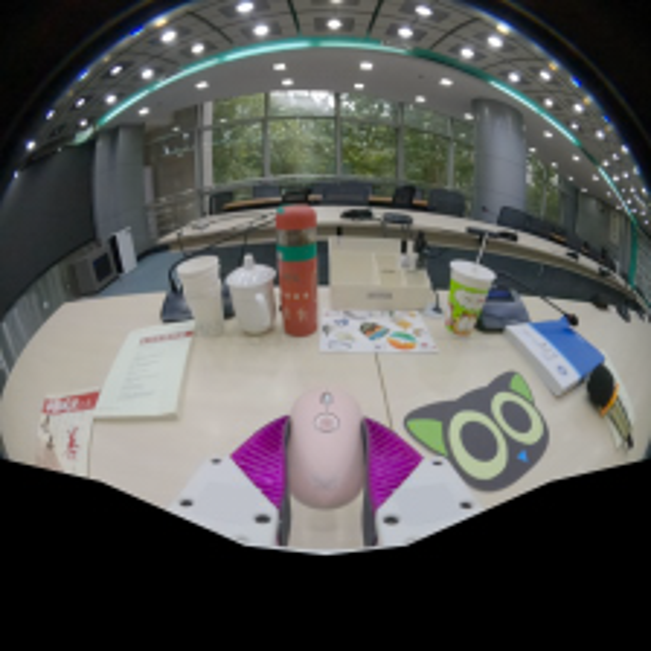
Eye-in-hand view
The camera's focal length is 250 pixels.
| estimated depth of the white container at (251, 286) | 15.6 inches. |
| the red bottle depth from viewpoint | 14.1 inches. |
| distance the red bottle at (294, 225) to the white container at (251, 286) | 4.7 inches. |
